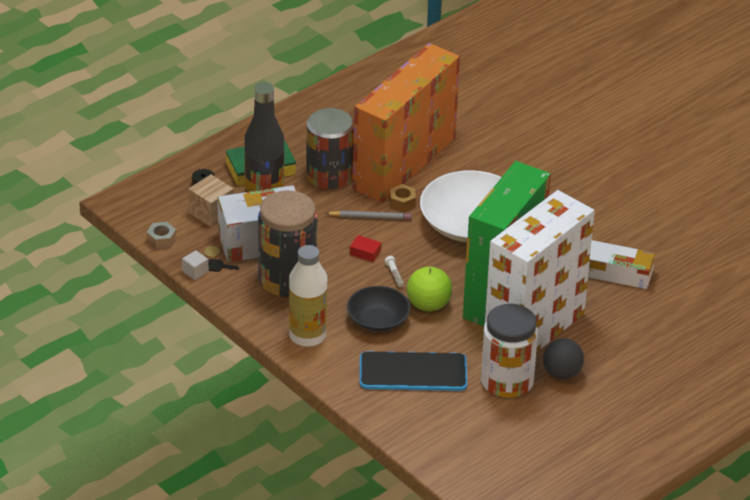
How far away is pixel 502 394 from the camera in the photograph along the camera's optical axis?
12.829 feet

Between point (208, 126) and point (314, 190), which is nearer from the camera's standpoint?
point (314, 190)

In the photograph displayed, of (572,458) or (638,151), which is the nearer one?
(572,458)

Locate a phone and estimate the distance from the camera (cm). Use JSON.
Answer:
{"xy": [413, 371], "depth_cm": 394.7}

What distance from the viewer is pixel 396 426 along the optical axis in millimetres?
3871

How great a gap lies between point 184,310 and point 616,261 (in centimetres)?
120.4

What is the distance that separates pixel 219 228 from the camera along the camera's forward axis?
13.634 feet

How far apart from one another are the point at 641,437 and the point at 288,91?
1890 mm

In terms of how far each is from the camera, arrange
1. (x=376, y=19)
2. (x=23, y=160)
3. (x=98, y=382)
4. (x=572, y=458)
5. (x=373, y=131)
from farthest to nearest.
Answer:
(x=376, y=19) > (x=23, y=160) > (x=98, y=382) > (x=373, y=131) > (x=572, y=458)

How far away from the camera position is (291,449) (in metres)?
4.795

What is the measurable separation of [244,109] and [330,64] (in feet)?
0.764

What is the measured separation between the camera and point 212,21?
5753 mm

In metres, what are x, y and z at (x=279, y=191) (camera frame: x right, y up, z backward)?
(-0.145, 0.089, -4.144)

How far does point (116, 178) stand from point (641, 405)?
1.724 metres

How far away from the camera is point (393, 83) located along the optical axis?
165.77 inches

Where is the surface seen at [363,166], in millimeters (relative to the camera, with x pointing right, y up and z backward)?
(-17, 129, -4225)

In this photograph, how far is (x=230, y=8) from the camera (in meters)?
5.791

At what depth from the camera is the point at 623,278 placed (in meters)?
4.106
